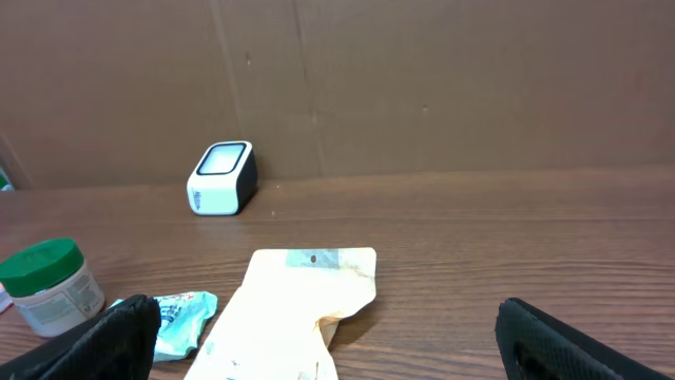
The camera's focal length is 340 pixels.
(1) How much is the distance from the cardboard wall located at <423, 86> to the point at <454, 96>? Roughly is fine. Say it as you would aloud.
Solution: five centimetres
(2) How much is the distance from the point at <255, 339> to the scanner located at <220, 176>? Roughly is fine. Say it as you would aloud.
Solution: thirty-two centimetres
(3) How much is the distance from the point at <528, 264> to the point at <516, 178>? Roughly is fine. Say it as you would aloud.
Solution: twenty-three centimetres
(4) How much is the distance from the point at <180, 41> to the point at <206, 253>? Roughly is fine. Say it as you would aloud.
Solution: thirty-nine centimetres
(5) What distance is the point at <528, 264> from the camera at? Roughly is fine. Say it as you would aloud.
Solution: thirty-seven centimetres
